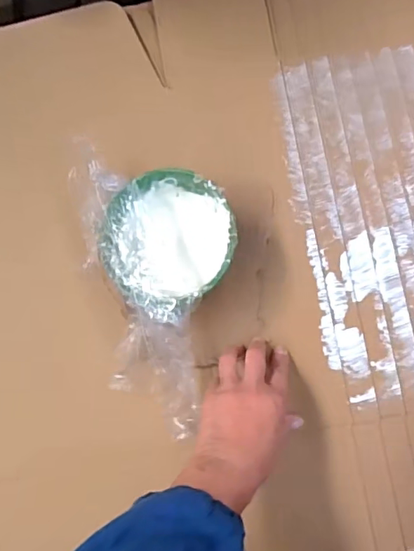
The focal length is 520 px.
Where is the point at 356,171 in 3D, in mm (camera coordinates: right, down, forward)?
(165, -113, 564)

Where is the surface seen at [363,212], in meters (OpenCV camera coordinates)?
(0.171, -0.068, 0.552)

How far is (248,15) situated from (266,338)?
0.383 meters

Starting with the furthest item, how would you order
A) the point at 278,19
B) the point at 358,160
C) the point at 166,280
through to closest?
the point at 278,19 > the point at 358,160 > the point at 166,280

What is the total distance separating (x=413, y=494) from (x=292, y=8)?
56.2cm

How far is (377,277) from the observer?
53.4 cm

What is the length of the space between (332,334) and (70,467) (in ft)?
1.380

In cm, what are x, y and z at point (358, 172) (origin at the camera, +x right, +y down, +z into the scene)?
(16.8, -11.2, 56.3)

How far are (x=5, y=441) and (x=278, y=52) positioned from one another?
0.563 metres

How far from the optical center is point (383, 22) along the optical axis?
2.006ft

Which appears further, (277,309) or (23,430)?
(23,430)

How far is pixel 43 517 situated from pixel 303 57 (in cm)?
65.3

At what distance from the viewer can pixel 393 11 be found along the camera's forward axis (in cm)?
61.4

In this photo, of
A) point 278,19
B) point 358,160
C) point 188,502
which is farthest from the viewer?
point 278,19

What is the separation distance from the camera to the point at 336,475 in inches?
19.61

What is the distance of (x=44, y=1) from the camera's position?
758mm

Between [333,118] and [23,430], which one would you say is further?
[23,430]

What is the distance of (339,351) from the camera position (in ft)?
1.714

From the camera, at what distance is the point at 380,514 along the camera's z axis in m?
0.484

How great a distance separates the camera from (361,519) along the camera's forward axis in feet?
1.593

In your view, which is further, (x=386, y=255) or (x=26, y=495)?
(x=26, y=495)

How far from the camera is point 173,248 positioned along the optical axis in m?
0.539

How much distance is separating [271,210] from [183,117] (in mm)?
157
